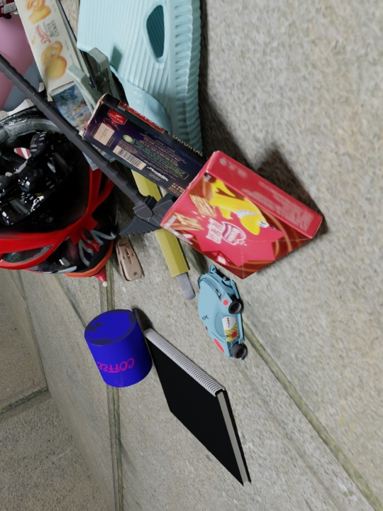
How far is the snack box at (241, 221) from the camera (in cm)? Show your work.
Endpoints: (202, 167), (312, 238)
Physical size ≈ 10.2 cm
Size in pixels = √((312 - 202)² + (238 - 167)²) = 131 px
Focal length ≈ 650 px
Distance from the camera = focal length · physical size / size in pixels = 650 · 10.2 / 131 = 50.6 cm
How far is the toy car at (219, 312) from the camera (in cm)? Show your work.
Endpoints: (216, 266), (224, 354)
Physical size ≈ 9.0 cm
Size in pixels = √((224 - 216)² + (354 - 266)²) = 88 px
Distance from the camera = focal length · physical size / size in pixels = 650 · 9.0 / 88 = 66.5 cm
